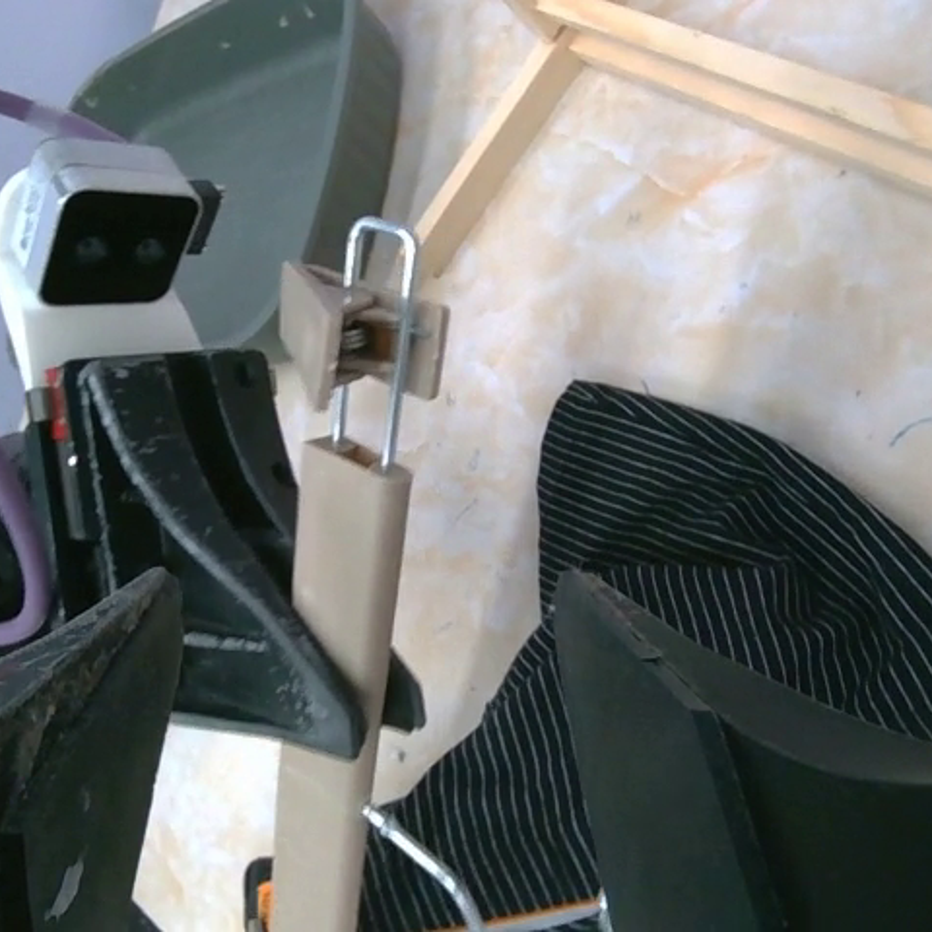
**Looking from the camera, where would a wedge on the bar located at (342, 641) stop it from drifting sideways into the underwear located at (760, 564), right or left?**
right

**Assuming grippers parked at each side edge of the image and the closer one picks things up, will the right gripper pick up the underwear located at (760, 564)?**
yes

